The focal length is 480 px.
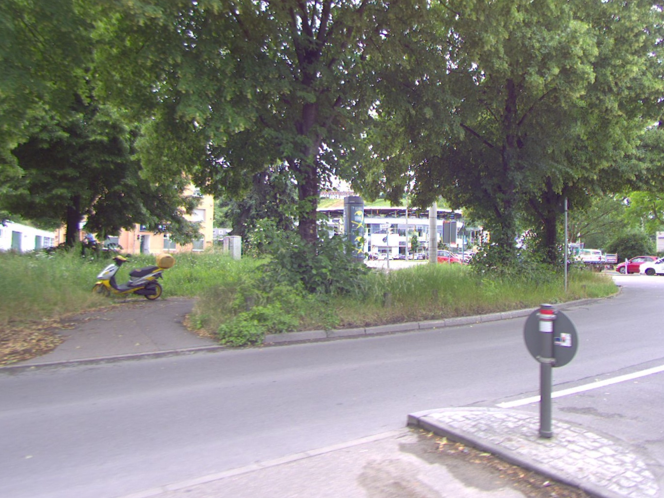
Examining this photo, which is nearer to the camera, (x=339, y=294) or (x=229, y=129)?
(x=229, y=129)

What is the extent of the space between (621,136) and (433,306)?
11.9 m

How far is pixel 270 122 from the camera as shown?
10384 mm

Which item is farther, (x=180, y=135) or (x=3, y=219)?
(x=3, y=219)

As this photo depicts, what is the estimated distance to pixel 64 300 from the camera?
1020cm

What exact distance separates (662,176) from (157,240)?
174 ft

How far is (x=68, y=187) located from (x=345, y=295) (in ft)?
42.0

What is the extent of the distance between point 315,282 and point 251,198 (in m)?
18.1

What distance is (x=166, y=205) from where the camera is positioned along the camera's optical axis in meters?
20.9

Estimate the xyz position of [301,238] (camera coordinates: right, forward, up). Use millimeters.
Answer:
(-674, 10599, 231)

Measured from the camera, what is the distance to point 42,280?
10617 millimetres

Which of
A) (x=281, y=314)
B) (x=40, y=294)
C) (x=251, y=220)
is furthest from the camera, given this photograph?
(x=251, y=220)

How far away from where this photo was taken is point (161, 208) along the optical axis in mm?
22598

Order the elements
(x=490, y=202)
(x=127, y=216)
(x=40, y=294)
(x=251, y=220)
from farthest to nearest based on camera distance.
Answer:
(x=251, y=220)
(x=127, y=216)
(x=490, y=202)
(x=40, y=294)

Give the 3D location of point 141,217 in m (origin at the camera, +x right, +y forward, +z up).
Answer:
(-7.38, 18.50, 1.19)

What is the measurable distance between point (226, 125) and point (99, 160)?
1090 cm

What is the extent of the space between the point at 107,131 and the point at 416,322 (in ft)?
43.1

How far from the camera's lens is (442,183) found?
656 inches

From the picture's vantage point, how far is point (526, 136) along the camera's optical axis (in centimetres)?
1634

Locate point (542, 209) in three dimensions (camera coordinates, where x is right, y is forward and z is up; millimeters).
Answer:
(10261, 23336, 1849)

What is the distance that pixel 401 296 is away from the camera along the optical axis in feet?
33.0

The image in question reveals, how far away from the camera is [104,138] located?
1703cm

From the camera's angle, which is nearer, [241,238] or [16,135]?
[16,135]
